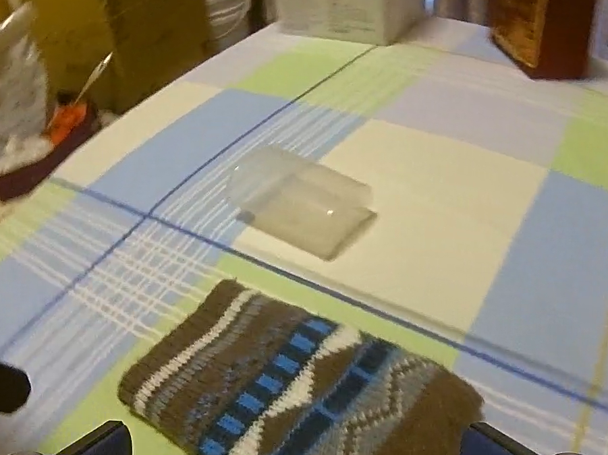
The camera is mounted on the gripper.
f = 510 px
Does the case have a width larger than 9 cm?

No

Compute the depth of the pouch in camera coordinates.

19.8 cm

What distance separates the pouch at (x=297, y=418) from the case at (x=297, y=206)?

15.4 cm

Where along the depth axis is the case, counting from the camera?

30.9 cm

